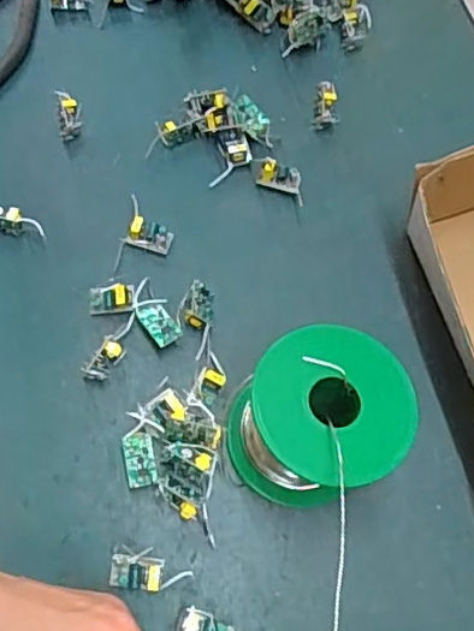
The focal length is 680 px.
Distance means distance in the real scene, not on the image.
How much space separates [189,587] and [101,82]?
0.294m

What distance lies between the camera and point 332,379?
0.299 m

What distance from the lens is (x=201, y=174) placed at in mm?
405

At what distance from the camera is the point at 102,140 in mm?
403

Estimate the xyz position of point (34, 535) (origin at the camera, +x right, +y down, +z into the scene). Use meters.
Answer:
(-0.097, 0.105, 0.317)

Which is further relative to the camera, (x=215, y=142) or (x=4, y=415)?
(x=215, y=142)

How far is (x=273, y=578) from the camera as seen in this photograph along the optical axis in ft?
1.089

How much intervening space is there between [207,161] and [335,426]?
18.8cm

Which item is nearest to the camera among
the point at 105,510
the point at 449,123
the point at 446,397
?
the point at 105,510

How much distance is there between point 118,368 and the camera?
14.02 inches

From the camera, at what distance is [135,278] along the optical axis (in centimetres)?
36.6

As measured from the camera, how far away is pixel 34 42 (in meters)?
0.419

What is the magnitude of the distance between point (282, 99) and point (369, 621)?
0.299m

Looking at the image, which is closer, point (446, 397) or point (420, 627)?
point (420, 627)

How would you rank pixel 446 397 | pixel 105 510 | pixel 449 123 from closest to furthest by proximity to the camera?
pixel 105 510 → pixel 446 397 → pixel 449 123

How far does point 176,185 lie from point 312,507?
0.640 ft

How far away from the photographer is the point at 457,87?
457mm

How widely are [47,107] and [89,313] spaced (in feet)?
0.441

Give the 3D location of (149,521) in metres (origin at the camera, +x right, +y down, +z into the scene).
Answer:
(-0.043, 0.100, 0.332)

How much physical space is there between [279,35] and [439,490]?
293 millimetres

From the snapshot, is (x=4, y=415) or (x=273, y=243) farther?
(x=273, y=243)

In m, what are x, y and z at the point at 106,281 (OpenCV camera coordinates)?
(-0.071, -0.018, 0.363)

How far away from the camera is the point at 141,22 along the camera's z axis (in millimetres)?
446
